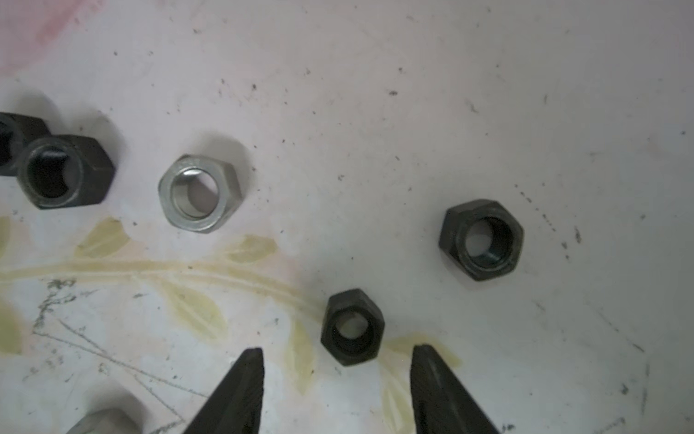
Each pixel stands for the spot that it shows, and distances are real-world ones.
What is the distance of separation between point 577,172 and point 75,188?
7.19 inches

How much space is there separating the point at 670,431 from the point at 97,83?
25.3cm

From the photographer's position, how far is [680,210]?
12.4cm

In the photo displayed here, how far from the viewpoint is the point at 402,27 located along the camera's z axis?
0.375ft

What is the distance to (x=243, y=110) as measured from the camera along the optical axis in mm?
115

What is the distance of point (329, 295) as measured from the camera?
4.84 inches

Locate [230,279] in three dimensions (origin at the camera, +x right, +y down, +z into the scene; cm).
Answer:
(-4.5, 2.2, 12.1)

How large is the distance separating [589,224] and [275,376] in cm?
13.3

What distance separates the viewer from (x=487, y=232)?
4.74 inches

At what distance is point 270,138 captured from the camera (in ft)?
0.382

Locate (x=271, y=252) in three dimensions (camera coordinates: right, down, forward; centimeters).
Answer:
(-3.0, 1.2, 12.0)

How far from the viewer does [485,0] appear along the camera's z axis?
11.4 cm

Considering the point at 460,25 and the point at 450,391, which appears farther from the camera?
the point at 460,25

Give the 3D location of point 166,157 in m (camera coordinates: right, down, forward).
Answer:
(-0.070, -0.022, 0.116)

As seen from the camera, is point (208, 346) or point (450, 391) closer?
point (450, 391)

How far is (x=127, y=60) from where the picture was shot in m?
0.112

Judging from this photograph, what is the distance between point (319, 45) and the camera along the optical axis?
0.114m

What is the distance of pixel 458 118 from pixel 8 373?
198 millimetres

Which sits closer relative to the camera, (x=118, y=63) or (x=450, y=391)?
(x=450, y=391)

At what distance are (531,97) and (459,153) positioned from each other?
0.034m

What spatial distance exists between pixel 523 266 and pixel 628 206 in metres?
0.045
